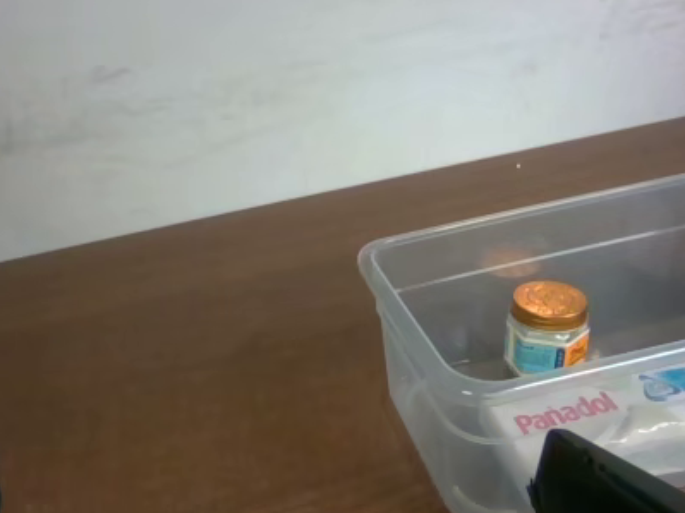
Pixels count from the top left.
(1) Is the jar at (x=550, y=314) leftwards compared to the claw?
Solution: No.
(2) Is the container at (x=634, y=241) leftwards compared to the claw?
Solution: No.
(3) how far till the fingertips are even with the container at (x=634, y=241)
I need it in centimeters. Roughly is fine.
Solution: Still 24 cm.
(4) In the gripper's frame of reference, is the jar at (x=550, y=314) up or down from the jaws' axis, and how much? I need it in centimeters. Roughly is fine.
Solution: You'd move 9 cm down.
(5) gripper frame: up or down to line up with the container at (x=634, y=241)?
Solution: Move down.
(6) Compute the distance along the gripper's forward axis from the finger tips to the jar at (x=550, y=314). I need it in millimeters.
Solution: I'd say 194 mm.
